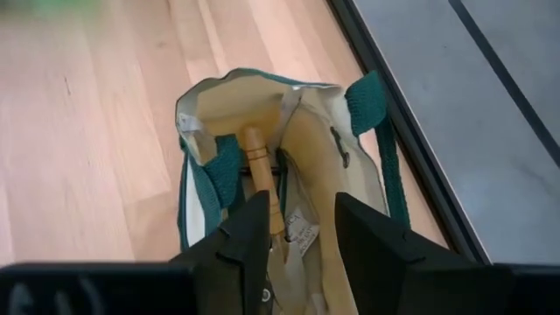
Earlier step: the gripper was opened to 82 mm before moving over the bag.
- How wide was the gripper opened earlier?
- 82 mm
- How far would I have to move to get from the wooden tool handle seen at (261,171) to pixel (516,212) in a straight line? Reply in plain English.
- A straight line from the wooden tool handle seen at (261,171) to pixel (516,212) would be 1.44 m long.
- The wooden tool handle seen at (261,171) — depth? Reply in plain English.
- The wooden tool handle seen at (261,171) lies at roughly 0.24 m from the camera.
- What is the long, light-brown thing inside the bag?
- It looks like a tool's wooden handle.
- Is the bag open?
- Yes, the bag's top is open.
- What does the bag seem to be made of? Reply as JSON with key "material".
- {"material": "fabric"}
